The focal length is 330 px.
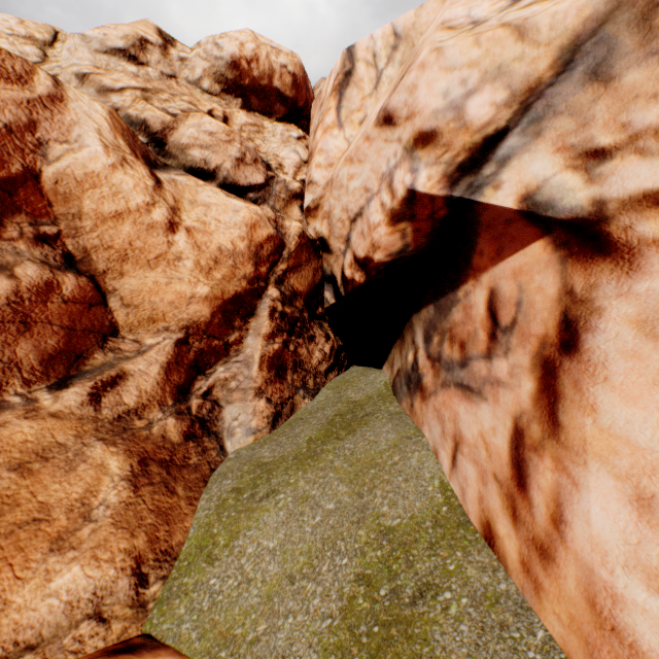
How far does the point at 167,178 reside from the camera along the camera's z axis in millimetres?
6426

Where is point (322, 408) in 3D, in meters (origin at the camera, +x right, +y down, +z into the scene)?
(-0.19, 2.19, 9.14)

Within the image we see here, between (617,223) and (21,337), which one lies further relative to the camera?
(21,337)

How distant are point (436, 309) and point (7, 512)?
720 cm

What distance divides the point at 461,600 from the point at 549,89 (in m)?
5.95

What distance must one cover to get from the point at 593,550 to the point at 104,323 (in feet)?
25.2

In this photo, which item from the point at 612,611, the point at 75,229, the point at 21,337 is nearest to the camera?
the point at 612,611

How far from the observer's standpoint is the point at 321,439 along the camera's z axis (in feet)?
24.2

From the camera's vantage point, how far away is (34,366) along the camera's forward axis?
5.21 metres

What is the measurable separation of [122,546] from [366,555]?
3576 mm

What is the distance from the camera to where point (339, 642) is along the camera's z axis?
12.9 ft

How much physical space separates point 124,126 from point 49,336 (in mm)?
3999

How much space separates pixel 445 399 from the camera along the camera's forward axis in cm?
582

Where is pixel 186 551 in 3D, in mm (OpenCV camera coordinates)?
(-2414, 3757, 5578)

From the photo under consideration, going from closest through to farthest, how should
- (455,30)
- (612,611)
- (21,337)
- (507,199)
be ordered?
1. (612,611)
2. (507,199)
3. (455,30)
4. (21,337)

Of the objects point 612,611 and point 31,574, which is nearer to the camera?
point 612,611

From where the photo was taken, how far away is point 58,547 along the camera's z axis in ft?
14.3

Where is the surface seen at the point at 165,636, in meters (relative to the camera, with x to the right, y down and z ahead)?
(-2.26, 4.24, 4.54)

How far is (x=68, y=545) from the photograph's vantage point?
446cm

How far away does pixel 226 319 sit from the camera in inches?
290

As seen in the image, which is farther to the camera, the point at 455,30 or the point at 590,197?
the point at 455,30

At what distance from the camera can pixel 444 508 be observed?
199 inches

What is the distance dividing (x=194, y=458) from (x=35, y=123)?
6.41 meters
